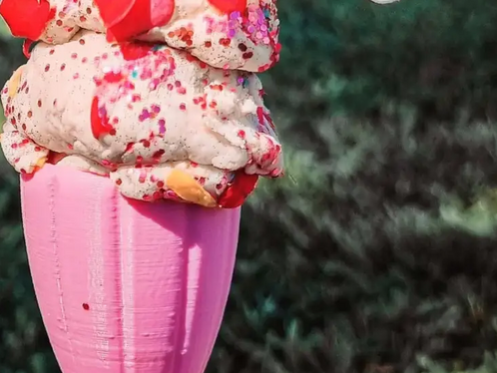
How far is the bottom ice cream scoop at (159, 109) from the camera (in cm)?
19.1
